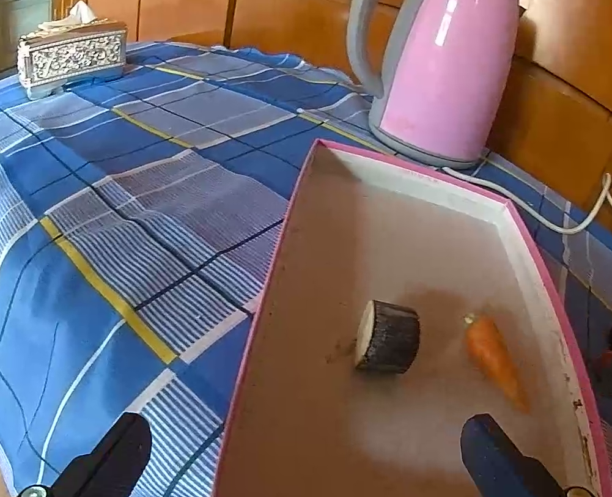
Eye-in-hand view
For this image, is point x=301, y=441 less than 8 cm away from the camera?
=> nope
how far away is point x=485, y=195 from the camera in this shot
=> 31.2 cm
the camera and point x=184, y=147 less than 20 cm apart?
=> nope
Is point x=240, y=255 out past 10 cm from the camera?
=> yep
Estimate how far from the lens point x=414, y=282 is.
=> 23.7 cm
